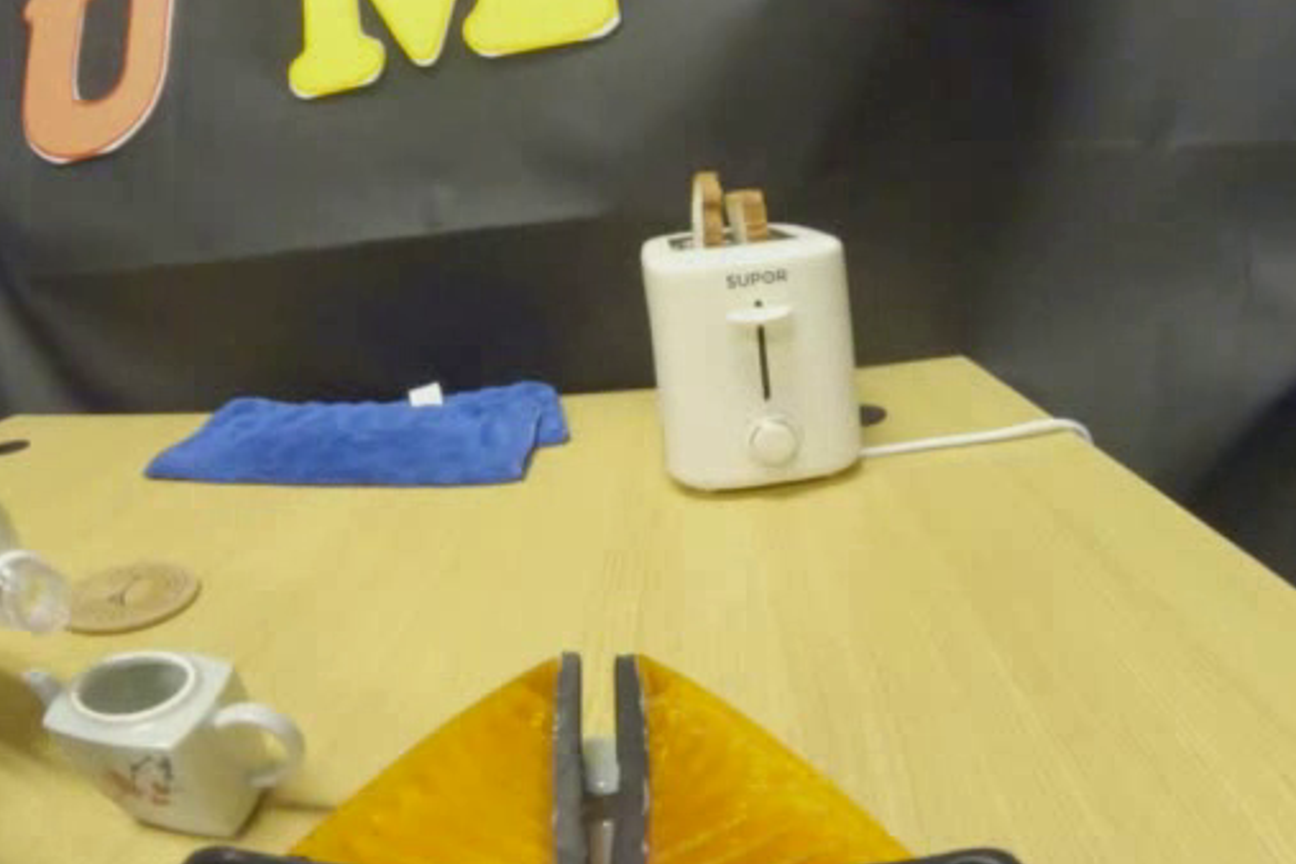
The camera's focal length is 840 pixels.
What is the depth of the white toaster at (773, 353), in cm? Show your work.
Actual span ≈ 12.3 cm
Edges: (656, 365), (852, 346)
Span in pixels = √((852 − 656)² + (365 − 346)²) = 197 px
Depth = focal length × actual span / span in pixels = 840 × 12.3 / 197 = 52.4 cm
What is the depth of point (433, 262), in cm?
83.6
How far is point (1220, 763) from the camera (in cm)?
18.5
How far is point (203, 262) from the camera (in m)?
0.916
